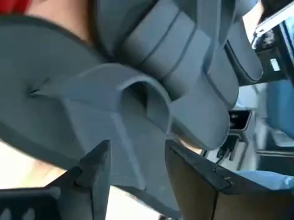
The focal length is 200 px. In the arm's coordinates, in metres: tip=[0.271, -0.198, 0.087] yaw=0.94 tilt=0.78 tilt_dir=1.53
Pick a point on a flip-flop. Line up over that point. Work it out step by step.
Flip-flop: at (76, 116)
Going straight down, the gripper lands at: (81, 138)
Offset right in the image: about -0.017 m
Offset up in the image: about 0.018 m
Image right, in the arm's axes = (cos(yaw), sin(yaw)) = (cos(0.94), sin(0.94)) = (0.590, 0.808)
Image up, in the arm's axes = (-sin(yaw), cos(yaw)) = (-0.808, 0.590)
Move = offset right * image right + offset up * image up = -0.017 * (0.590, 0.808) + 0.018 * (-0.808, 0.590) = (-0.025, -0.003) m
New position = tip + move = (0.271, -0.198) + (-0.025, -0.003) = (0.246, -0.201) m
Length of the move = sqrt((-0.025)^2 + (-0.003)^2) = 0.025 m
Lined up already (within 0.02 m)? 0.025 >= 0.02, so no
